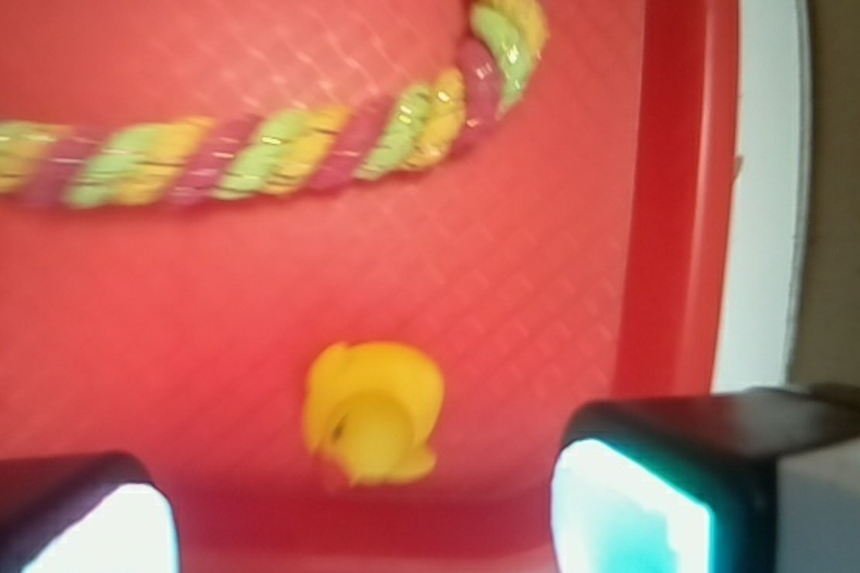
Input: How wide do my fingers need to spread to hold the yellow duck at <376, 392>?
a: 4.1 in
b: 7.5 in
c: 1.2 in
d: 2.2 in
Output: c
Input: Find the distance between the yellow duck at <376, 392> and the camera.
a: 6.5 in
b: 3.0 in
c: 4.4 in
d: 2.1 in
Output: c
